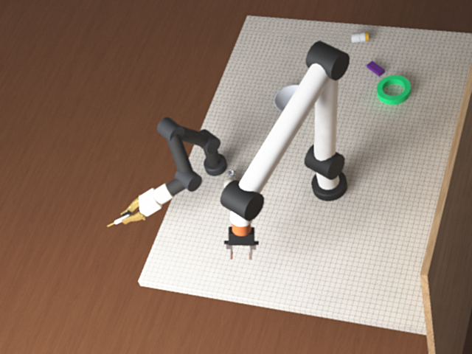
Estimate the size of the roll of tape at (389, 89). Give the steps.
Physical span ~ 11.0 cm
Edge pixels: (377, 89), (410, 89)
Span in the image = 410 - 377 = 33 px
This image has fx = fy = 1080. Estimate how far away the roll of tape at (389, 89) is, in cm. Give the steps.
Depth = focal length * physical span / span in the image = 1080 * 11.0 / 33 = 360.0 cm
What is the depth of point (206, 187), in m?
3.545
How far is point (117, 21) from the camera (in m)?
5.213
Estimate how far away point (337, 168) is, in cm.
332.3
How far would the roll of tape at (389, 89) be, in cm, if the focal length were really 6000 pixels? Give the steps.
Depth = focal length * physical span / span in the image = 6000 * 11.0 / 33 = 2000.0 cm
